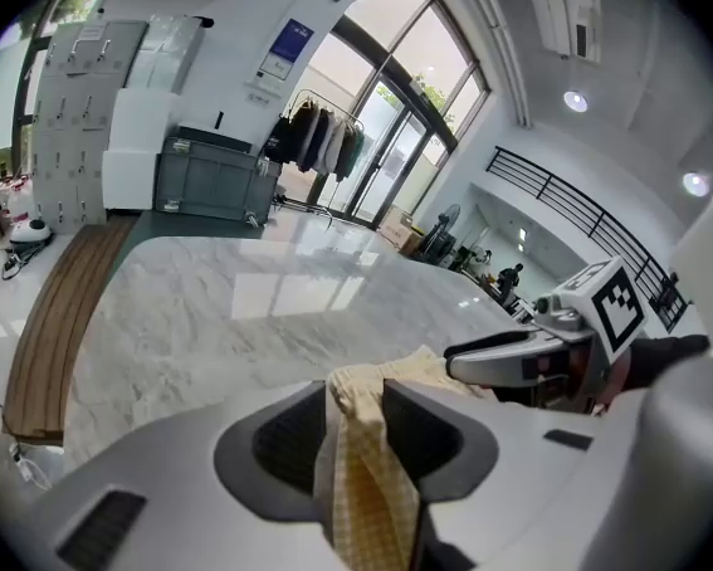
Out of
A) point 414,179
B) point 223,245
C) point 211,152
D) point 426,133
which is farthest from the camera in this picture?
point 414,179

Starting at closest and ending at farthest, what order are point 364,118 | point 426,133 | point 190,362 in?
1. point 190,362
2. point 364,118
3. point 426,133

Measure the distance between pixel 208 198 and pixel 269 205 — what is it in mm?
608

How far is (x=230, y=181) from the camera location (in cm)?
143.4

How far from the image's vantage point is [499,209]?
14.633 feet

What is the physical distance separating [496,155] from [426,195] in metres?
2.497

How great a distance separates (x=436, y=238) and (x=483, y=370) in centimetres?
447.6

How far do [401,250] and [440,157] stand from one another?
240.9 centimetres

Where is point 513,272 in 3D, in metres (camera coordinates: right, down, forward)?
(3.608, -0.328, 3.641)

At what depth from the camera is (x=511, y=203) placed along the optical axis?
11.946 ft

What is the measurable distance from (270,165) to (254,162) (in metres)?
0.161

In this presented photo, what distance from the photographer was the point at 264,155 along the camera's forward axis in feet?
5.660

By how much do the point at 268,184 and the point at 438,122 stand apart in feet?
11.299

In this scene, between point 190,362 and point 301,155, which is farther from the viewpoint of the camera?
point 301,155

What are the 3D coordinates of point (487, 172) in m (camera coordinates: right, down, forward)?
(3.403, -2.967, 3.990)

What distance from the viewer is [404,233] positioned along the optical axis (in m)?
3.550

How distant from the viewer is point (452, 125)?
122.37 inches

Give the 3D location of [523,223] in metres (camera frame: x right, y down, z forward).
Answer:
(4.417, -1.683, 3.959)

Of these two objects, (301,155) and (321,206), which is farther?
(321,206)

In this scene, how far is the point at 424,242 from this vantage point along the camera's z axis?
13.838ft

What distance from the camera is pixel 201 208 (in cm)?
140.3

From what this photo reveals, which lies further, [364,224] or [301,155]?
[364,224]

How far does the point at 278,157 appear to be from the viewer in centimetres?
174.6
